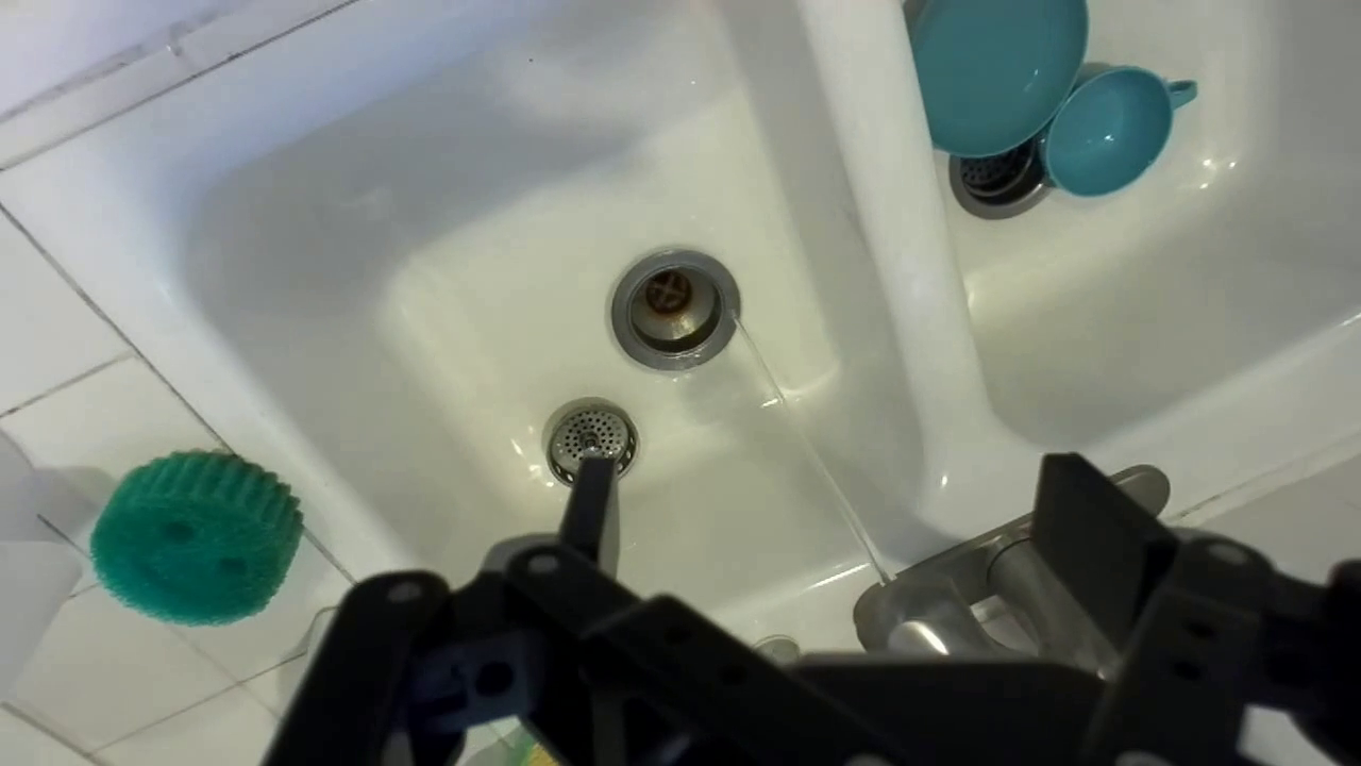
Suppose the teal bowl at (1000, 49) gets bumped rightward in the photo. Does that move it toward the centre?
no
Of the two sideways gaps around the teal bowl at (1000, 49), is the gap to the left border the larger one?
yes
